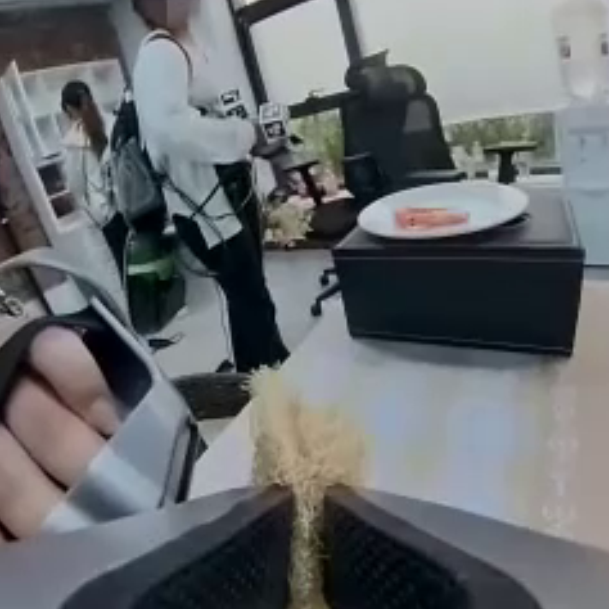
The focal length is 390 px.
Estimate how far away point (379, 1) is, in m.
2.135
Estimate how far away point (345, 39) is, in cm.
233.6
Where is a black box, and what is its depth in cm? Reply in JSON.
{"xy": [504, 289], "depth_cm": 27.7}
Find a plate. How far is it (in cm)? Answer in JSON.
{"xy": [492, 206], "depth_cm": 30.8}
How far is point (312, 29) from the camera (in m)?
2.429
